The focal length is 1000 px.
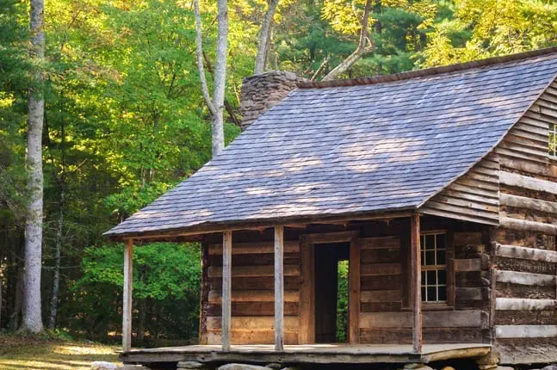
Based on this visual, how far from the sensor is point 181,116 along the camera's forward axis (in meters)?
34.9

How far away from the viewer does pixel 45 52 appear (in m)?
31.9

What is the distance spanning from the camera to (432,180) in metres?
18.4

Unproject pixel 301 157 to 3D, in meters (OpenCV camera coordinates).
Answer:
(0.51, -0.62, 22.02)

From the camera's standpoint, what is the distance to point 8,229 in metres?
39.9

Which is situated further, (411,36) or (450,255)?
(411,36)

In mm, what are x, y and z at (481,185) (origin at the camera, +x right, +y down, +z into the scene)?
(3938, 9, 19215)

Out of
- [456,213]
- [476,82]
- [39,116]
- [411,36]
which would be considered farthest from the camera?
[411,36]

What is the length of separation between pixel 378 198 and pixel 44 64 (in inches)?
521

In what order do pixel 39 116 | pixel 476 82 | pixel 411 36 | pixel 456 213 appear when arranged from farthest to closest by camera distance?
pixel 411 36 → pixel 39 116 → pixel 476 82 → pixel 456 213

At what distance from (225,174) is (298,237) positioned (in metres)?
2.30

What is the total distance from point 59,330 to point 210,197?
1635cm

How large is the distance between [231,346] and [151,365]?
1.79m

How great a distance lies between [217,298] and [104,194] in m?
17.7

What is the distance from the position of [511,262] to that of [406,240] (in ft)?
7.02

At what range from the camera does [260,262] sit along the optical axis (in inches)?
883

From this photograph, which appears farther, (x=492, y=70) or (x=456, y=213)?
(x=492, y=70)

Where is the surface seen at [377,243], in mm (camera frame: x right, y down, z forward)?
(2058, 1226, 20710)

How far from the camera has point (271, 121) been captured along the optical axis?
25049 millimetres

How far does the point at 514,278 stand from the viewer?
19814mm

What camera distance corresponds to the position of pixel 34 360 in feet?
79.1

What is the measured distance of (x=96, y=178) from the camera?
4122 centimetres

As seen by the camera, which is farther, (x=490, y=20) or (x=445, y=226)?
(x=490, y=20)
